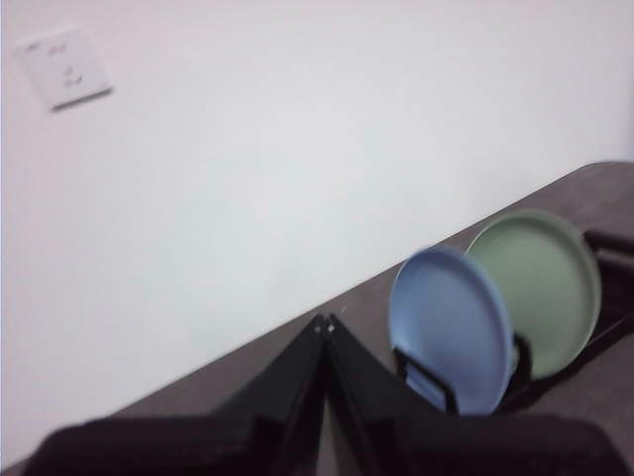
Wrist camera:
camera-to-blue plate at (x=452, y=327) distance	0.50 m.
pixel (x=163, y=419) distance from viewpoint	0.06 m.
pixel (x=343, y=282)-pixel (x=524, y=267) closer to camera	Pixel (x=524, y=267).
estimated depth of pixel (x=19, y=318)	0.64 m.
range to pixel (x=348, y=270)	0.87 m.
